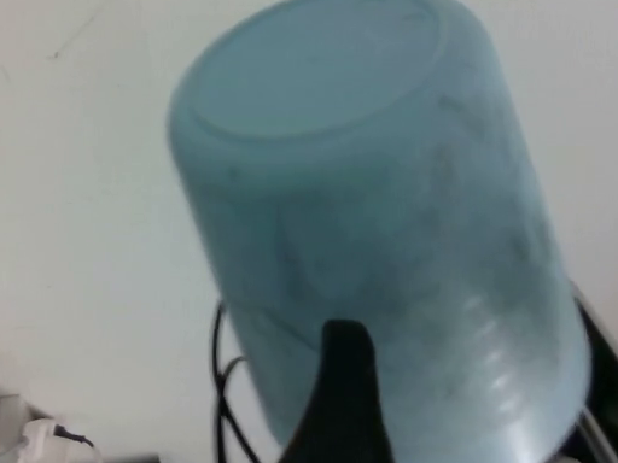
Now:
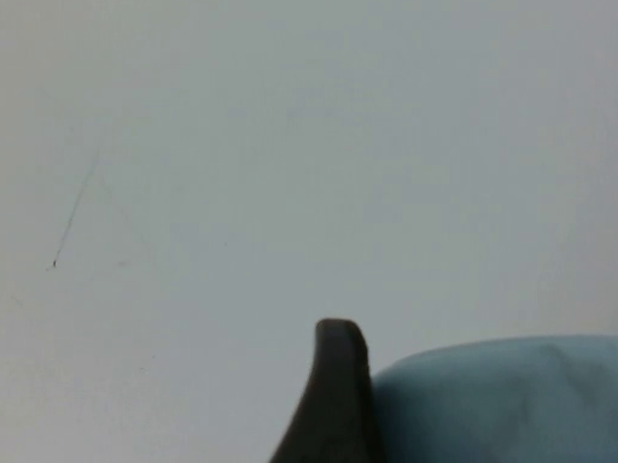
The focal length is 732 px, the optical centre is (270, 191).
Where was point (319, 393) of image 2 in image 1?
on the gripper
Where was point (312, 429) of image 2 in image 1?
on the gripper
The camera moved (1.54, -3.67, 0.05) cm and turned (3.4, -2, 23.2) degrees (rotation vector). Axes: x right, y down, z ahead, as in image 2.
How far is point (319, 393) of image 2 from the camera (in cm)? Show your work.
Match in image 1: it moves with the camera, so can't triangulate
Depth ≈ 9.6 cm
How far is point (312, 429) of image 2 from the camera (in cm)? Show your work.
Match in image 1: it moves with the camera, so can't triangulate
Depth ≈ 8.9 cm
